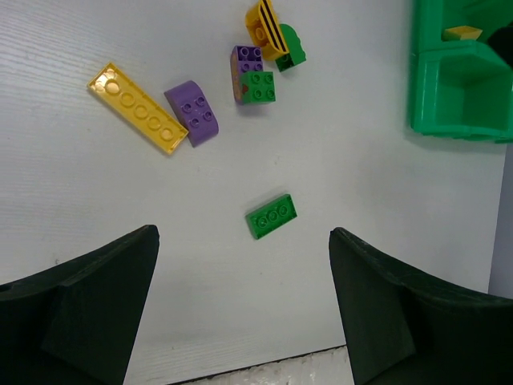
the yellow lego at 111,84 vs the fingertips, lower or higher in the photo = higher
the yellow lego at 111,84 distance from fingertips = 22 centimetres
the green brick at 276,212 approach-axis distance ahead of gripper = 15 centimetres
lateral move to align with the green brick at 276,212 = right: 3 centimetres
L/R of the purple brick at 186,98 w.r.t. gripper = left
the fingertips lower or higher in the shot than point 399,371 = higher
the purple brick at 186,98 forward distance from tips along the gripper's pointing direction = 19 centimetres
